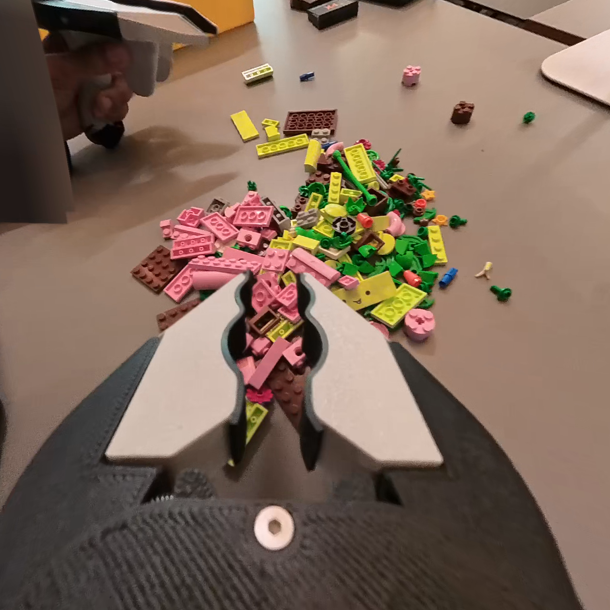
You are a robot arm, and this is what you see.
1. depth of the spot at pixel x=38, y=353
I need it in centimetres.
Roughly 20.7 cm
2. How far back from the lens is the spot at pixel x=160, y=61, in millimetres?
Roughly 283 mm
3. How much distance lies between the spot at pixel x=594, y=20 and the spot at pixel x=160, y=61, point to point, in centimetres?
Roughly 43.5 cm
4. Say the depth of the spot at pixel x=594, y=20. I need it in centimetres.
Roughly 35.7 cm
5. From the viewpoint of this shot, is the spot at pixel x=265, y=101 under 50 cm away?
Yes
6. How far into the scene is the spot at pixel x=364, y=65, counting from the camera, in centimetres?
Roughly 35.9 cm
